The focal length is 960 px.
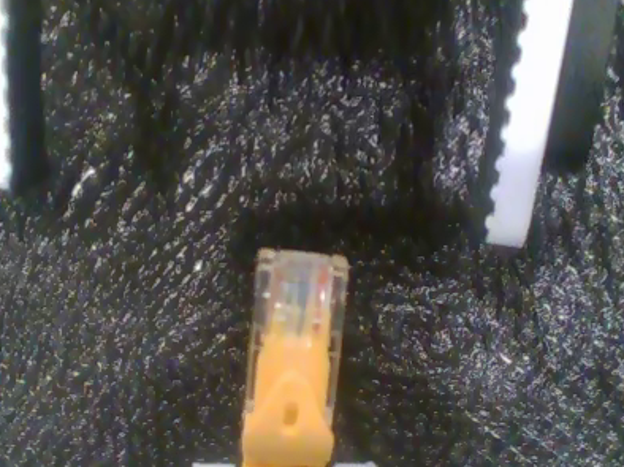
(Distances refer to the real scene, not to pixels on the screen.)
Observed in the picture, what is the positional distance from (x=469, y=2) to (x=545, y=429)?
0.180 meters

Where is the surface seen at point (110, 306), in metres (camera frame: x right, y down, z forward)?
(-0.085, 0.031, 0.405)

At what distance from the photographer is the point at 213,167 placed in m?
0.412

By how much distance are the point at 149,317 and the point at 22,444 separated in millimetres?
76

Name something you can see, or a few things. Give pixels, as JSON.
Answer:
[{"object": "clear plug", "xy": [296, 299]}]

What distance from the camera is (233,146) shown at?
0.413 meters

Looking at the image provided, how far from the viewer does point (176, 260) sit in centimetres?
40.6

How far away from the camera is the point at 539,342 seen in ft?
1.289

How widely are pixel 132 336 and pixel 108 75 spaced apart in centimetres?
11.4

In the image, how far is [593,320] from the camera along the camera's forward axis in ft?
1.287

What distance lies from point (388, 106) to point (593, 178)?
89 mm

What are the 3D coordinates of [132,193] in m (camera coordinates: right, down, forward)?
(-0.077, -0.017, 0.413)

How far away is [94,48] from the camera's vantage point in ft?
1.390

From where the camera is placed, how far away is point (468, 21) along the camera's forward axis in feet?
1.354

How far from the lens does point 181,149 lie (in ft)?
1.359
